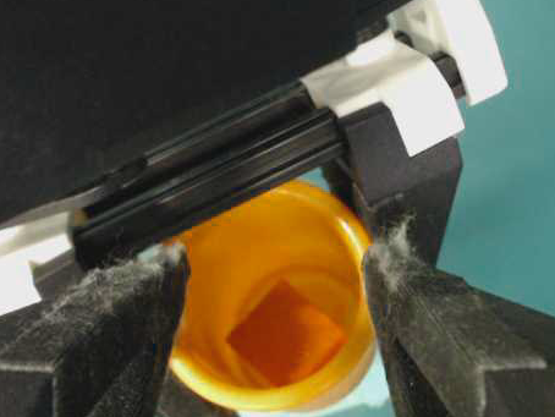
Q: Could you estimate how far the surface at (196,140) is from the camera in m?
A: 0.133m.
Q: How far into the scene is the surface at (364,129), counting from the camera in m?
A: 0.124m.
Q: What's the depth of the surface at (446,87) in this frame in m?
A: 0.125m.
